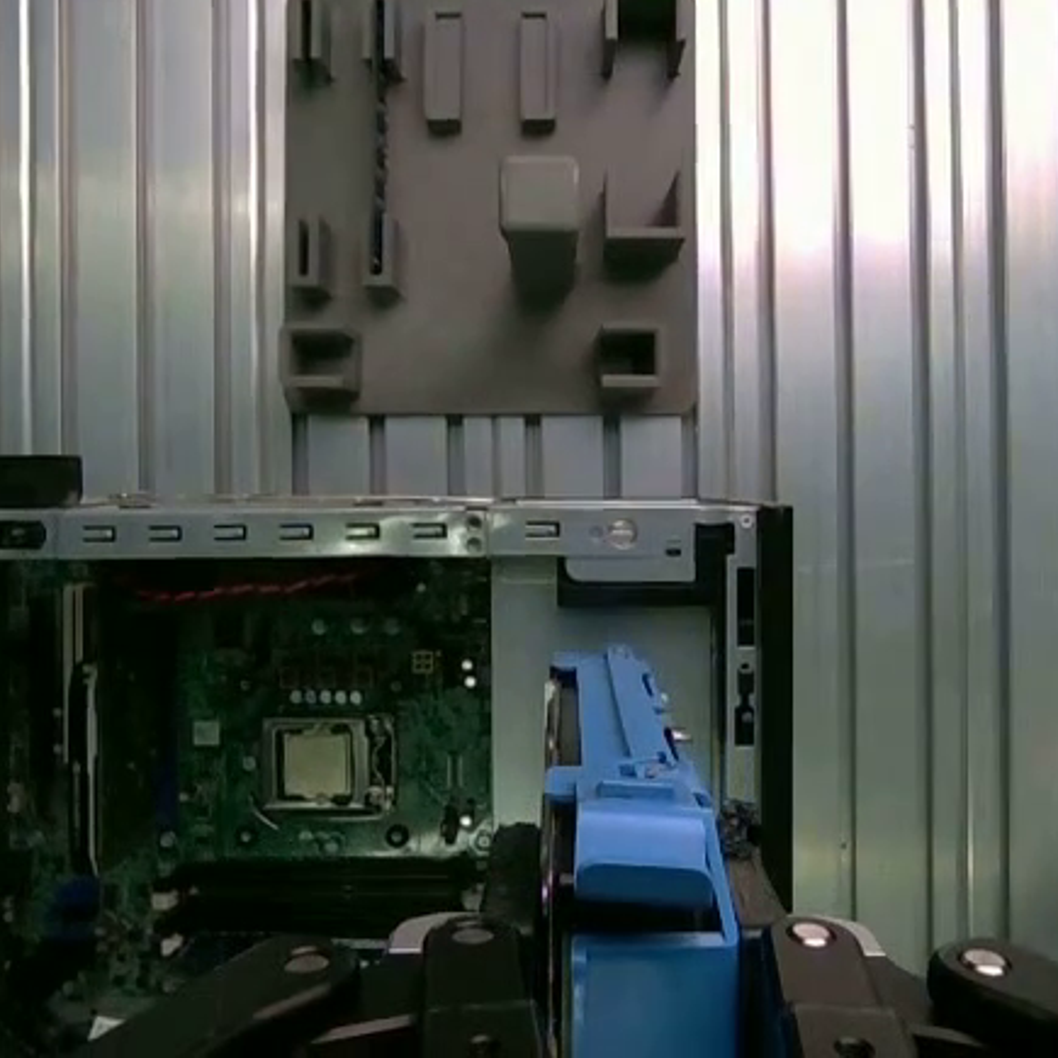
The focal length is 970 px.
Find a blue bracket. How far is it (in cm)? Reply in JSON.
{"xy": [653, 991], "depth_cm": 11.5}
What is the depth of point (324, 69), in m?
0.477
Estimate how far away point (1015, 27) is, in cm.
49.0
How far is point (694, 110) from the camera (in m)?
0.484
